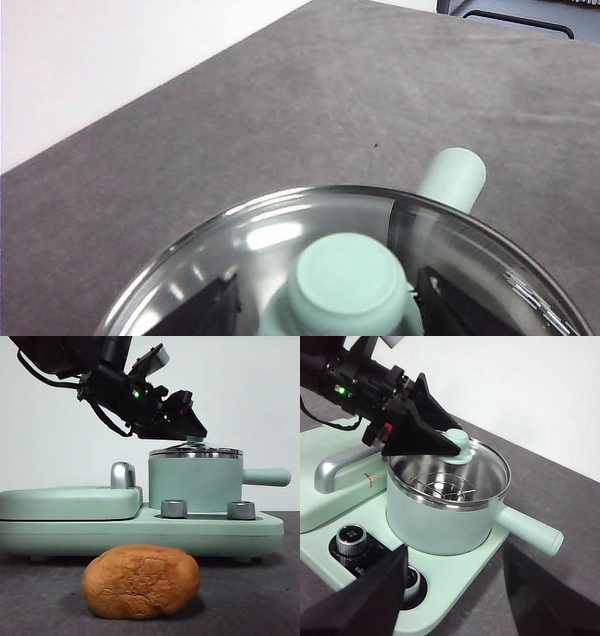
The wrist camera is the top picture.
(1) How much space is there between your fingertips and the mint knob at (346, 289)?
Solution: Approx. 0.5 inches
